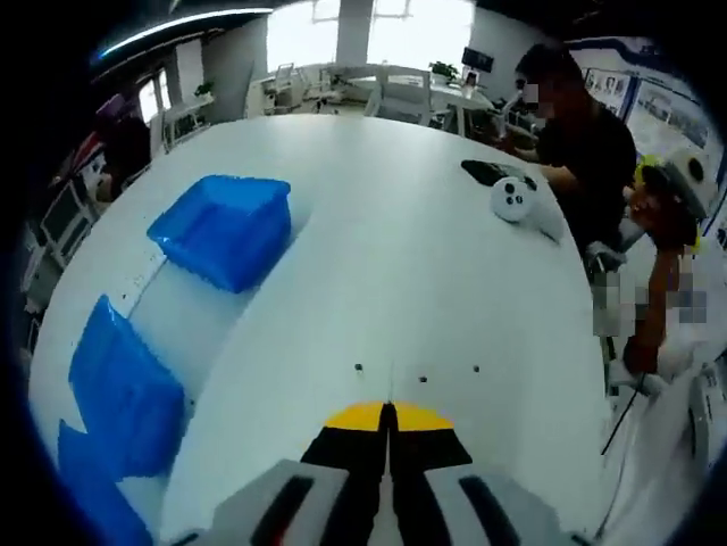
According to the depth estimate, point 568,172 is 18.6 inches from the camera.
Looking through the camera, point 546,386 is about 6.9 inches away.
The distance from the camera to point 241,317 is 7.5 inches.
